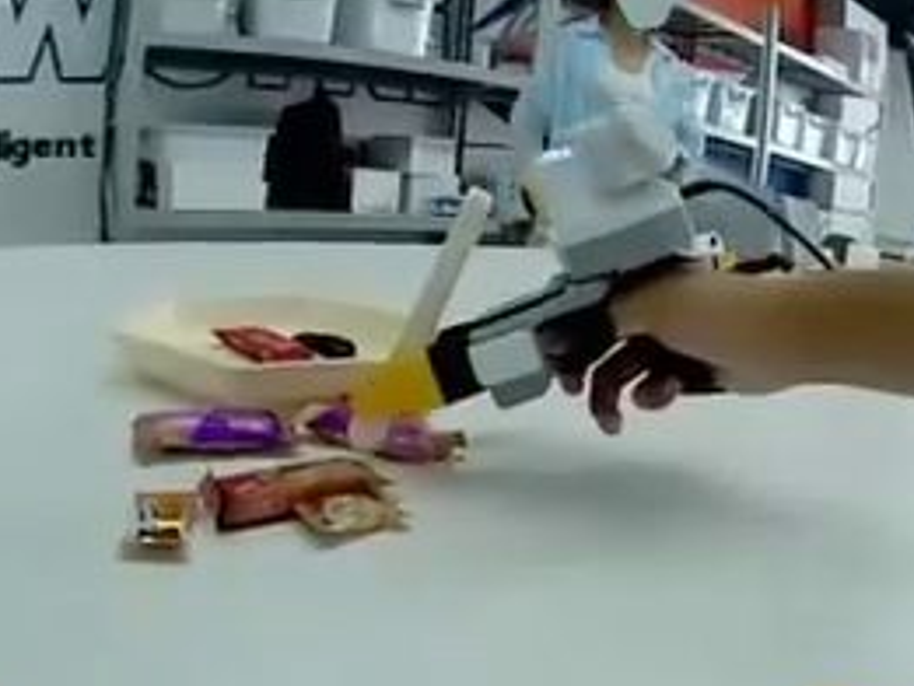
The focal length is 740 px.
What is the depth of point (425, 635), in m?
0.244
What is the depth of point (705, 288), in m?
0.323
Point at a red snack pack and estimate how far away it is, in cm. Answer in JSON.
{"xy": [246, 502], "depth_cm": 30.4}
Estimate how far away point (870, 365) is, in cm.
29.2
